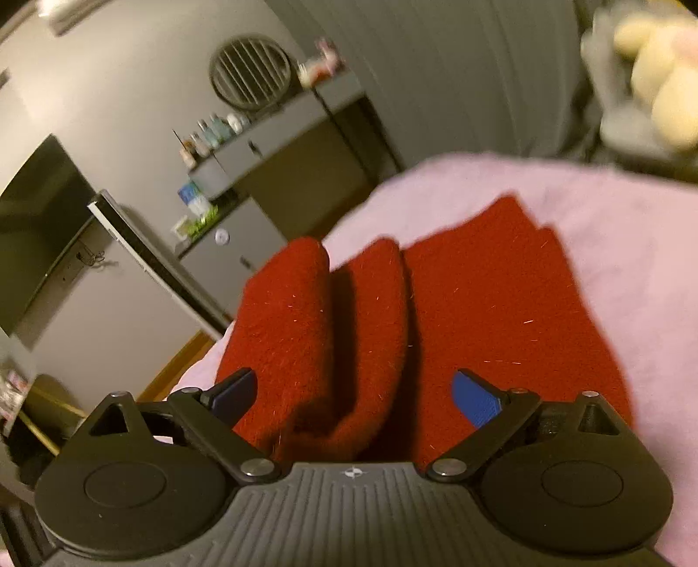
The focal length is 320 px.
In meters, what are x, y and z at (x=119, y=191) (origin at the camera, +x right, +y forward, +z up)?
(-1.148, 1.244, 0.504)

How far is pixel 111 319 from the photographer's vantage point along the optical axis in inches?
56.96

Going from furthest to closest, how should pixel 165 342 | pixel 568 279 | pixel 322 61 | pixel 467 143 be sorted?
pixel 165 342 > pixel 322 61 > pixel 467 143 > pixel 568 279

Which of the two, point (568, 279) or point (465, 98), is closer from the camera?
point (568, 279)

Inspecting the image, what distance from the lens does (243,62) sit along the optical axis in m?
1.333

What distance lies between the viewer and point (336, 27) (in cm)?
113.1

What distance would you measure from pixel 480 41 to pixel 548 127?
1.208 feet

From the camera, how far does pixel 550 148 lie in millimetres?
900

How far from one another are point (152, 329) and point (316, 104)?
1.459 m

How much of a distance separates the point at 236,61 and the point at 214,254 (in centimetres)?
106.8

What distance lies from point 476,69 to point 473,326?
1088 millimetres

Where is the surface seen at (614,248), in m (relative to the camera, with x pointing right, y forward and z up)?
(0.239, 0.225, 0.041)

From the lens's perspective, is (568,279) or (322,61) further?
(322,61)

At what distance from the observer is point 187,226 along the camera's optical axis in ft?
4.628

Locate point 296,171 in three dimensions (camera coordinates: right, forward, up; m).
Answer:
(-0.316, 1.729, 0.689)

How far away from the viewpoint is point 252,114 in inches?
56.92

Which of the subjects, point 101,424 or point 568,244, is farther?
point 568,244

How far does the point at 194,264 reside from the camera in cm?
120.9

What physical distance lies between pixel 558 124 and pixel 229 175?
1238mm

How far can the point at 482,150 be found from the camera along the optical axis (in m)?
1.161

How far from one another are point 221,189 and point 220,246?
0.244m

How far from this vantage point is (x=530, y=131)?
35.94 inches

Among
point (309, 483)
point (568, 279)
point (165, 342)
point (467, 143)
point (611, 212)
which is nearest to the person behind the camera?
point (309, 483)
